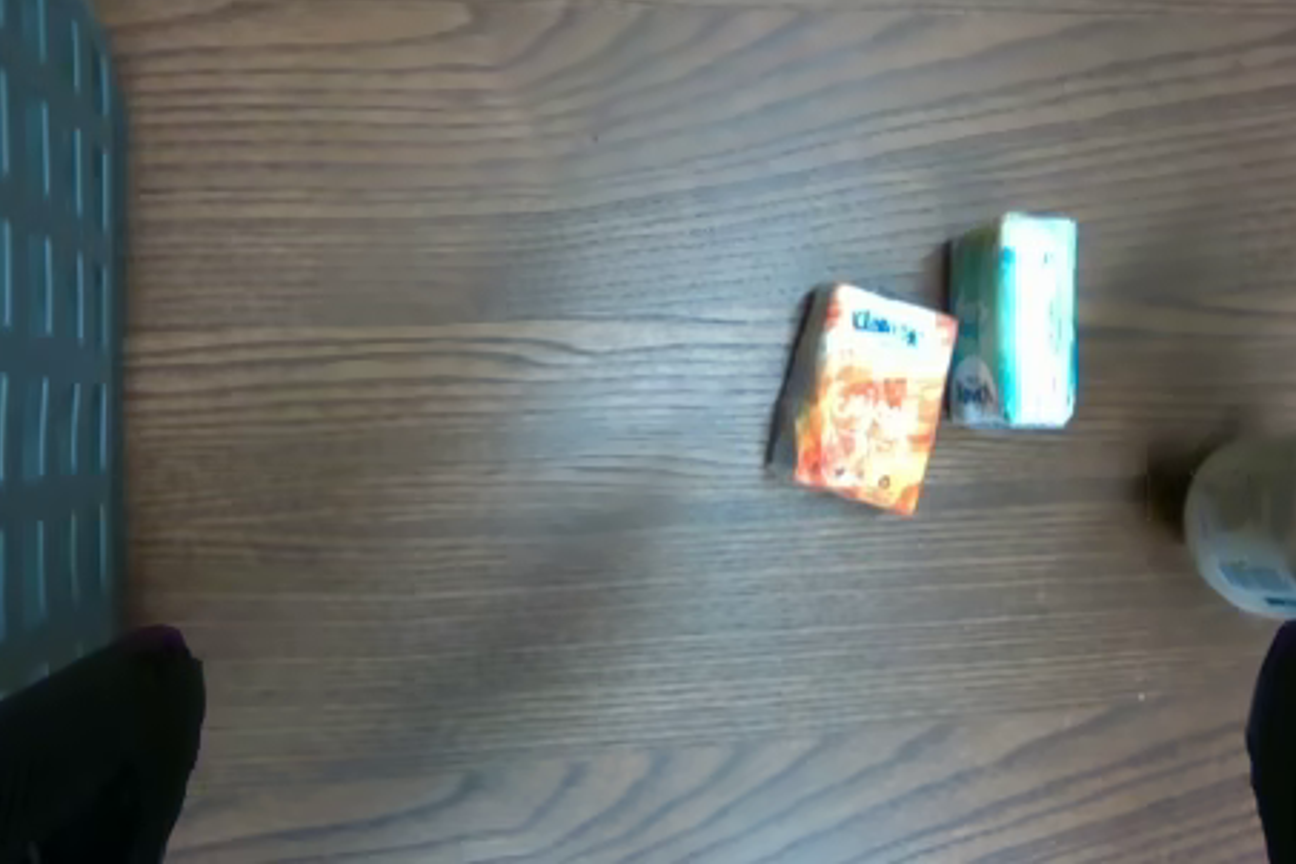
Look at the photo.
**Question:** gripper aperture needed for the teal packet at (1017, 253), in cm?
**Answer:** 4.0 centimeters

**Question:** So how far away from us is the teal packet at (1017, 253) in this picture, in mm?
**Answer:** 324 millimeters

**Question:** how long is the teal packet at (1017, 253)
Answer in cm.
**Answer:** 7.4 centimeters

